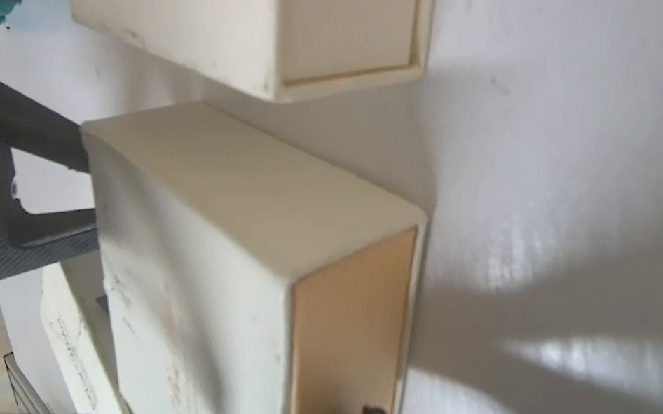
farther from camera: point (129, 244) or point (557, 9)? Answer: point (129, 244)
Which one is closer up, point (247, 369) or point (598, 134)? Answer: point (598, 134)
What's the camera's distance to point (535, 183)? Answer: 2.9 inches
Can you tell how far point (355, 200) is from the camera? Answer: 3.7 inches
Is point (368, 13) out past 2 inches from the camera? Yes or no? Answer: yes
